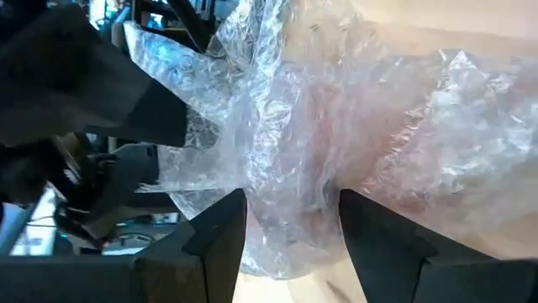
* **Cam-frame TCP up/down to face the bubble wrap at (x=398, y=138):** up
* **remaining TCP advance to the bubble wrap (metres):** 0.038
